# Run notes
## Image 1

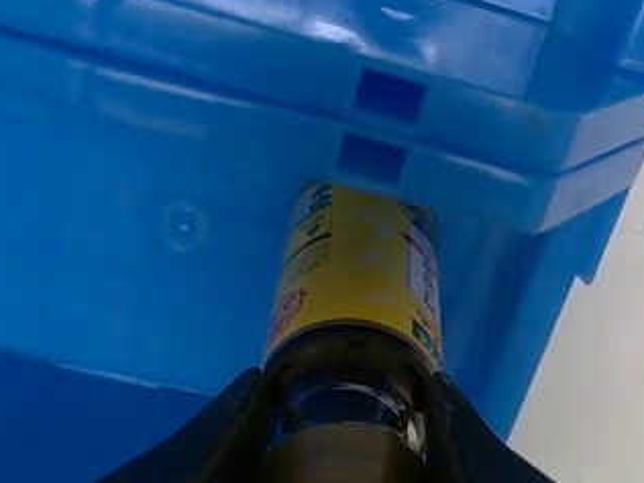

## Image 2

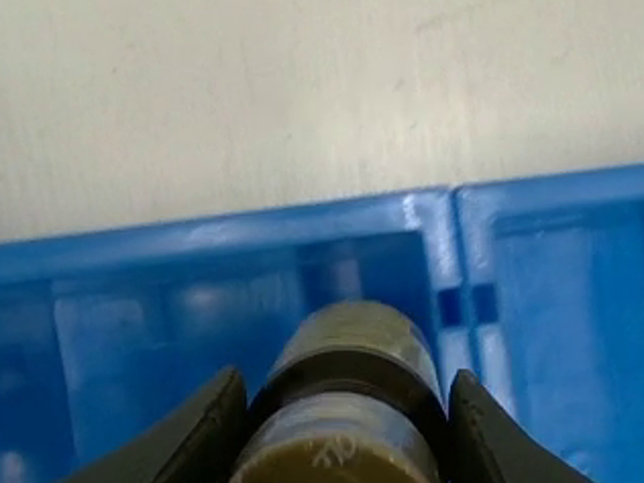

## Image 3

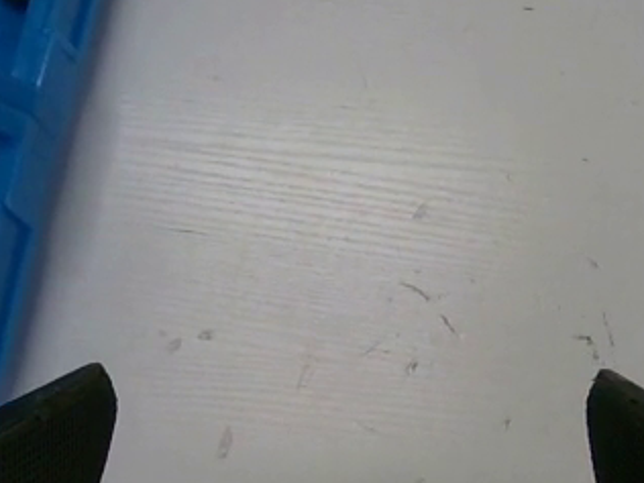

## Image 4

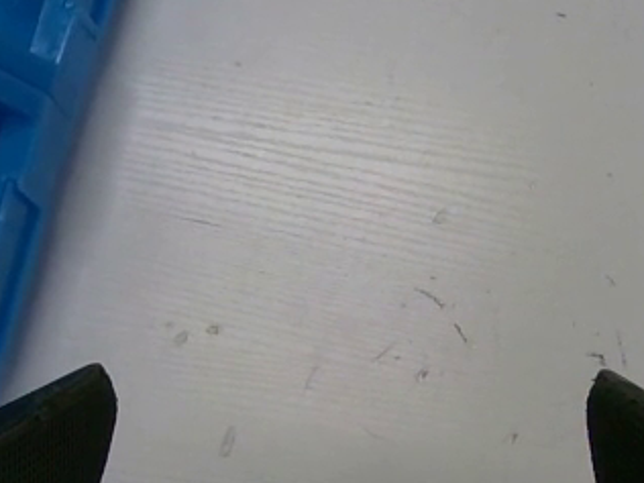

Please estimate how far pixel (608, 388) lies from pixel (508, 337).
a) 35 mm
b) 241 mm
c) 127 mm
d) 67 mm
b
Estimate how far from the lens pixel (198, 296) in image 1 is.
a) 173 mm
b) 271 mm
b
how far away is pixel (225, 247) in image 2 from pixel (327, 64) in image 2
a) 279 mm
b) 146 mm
b
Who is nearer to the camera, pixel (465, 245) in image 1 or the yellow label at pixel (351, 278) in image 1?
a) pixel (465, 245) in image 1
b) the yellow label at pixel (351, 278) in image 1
b
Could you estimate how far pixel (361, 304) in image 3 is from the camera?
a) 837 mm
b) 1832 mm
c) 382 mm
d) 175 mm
c
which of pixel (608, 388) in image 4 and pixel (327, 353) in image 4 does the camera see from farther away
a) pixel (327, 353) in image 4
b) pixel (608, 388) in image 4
a
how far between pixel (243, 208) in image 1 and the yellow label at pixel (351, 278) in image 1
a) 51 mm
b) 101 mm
b
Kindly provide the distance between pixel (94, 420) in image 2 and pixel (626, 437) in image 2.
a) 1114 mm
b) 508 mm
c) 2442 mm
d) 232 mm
d
